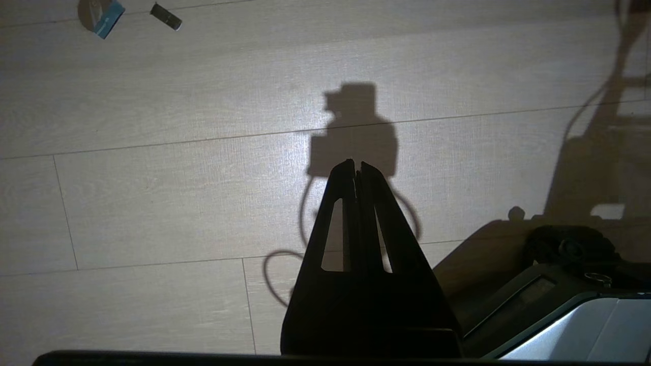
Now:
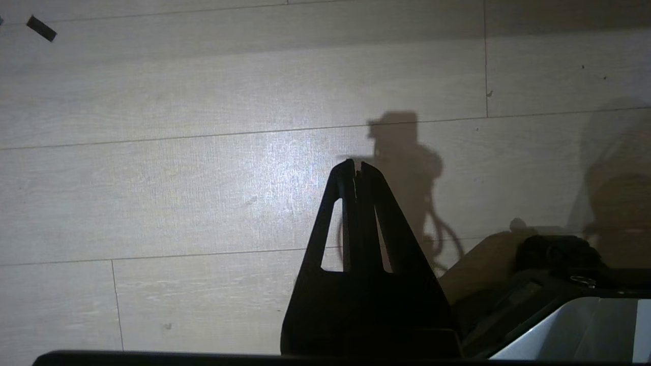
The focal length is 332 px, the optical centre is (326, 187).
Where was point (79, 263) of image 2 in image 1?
[208, 262]
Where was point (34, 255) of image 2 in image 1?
[163, 255]
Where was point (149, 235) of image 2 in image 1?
[281, 232]
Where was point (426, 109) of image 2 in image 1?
[580, 91]
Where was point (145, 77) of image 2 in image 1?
[277, 65]
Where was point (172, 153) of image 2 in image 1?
[306, 146]
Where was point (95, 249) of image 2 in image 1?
[225, 248]
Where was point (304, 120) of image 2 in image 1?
[449, 108]
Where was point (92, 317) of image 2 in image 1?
[223, 316]
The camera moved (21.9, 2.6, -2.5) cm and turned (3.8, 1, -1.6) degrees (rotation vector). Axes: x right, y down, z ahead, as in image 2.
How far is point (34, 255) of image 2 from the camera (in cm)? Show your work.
Same point in image 1: (163, 255)
Lens distortion: small
With the camera's turn undone = (163, 255) rotated by (-3.8, -1, 1.6) degrees = (151, 274)
Parallax in x = 151 − 34 = 117 px
Pixels from centre = 151 − 326 = -175 px
Depth = (focal length × move right − pixels from centre × move ahead) ÷ parallax = (332 × 21.9 − (-175) × (-2.5)) ÷ 117 = (7270.8 − 437.5) ÷ 117 = 6833.3 ÷ 117 = 58.4 cm
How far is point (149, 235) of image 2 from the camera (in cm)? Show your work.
Same point in image 1: (281, 232)
Lens distortion: small
With the camera's turn undone = (281, 232) rotated by (-3.8, -1, 1.6) degrees = (273, 253)
Parallax in x = 273 − 149 = 124 px
Pixels from centre = 273 − 326 = -53 px
Depth = (focal length × move right − pixels from centre × move ahead) ÷ parallax = (332 × 21.9 − (-53) × (-2.5)) ÷ 124 = (7270.8 − 132.5) ÷ 124 = 7138.3 ÷ 124 = 57.6 cm
